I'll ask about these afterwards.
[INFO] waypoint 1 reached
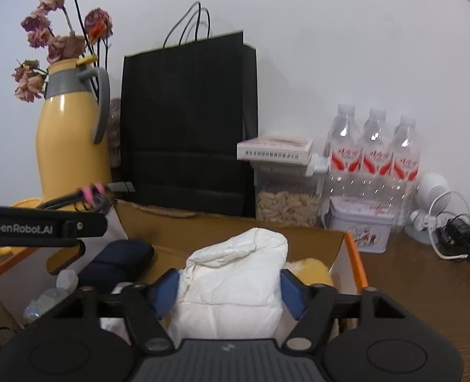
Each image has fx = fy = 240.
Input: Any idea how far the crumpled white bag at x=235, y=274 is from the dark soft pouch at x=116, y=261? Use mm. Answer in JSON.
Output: {"value_mm": 189}
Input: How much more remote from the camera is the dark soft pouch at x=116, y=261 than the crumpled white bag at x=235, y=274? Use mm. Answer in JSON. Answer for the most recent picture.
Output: {"value_mm": 123}
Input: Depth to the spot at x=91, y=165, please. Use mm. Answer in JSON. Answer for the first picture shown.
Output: {"value_mm": 337}
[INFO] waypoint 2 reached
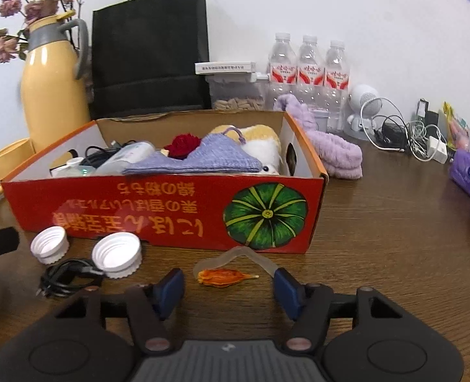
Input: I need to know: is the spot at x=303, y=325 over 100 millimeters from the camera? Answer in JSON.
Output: {"value": false}
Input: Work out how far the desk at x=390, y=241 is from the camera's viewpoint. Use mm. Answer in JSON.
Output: {"value_mm": 199}
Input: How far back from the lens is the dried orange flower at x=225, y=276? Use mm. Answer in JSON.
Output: {"value_mm": 157}
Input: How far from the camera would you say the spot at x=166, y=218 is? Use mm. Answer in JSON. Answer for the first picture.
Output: {"value_mm": 306}
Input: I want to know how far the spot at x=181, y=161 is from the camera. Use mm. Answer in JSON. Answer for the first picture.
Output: {"value_mm": 404}
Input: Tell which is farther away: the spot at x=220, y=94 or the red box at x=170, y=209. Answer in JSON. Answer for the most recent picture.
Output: {"value": "spot at x=220, y=94"}
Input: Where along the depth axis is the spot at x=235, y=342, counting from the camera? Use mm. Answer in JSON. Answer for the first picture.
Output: {"value_mm": 53}
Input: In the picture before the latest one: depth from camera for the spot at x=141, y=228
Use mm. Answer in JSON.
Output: {"value_mm": 325}
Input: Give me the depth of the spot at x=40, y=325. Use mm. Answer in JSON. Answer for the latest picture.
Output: {"value_mm": 45}
